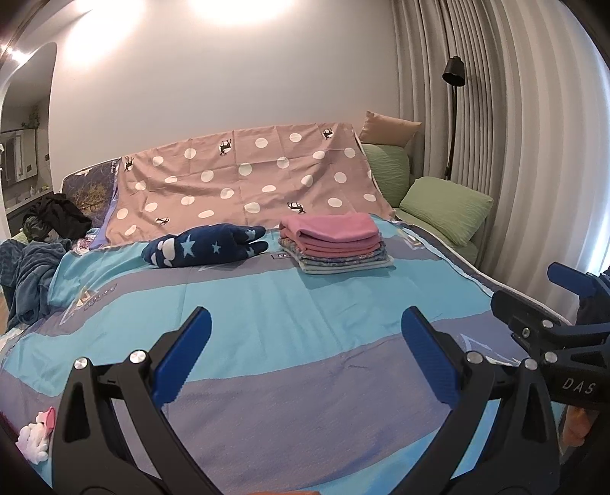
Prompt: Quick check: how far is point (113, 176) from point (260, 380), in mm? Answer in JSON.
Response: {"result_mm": 1373}

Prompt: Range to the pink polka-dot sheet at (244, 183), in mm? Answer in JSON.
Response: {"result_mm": 1126}

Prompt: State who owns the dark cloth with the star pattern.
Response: Can't tell from the photo.

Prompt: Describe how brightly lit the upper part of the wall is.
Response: Very bright, with overexposed glare spots.

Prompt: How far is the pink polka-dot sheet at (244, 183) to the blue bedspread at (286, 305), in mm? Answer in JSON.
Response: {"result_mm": 870}

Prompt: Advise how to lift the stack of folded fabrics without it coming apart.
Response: Support it from underneath and keep it level.

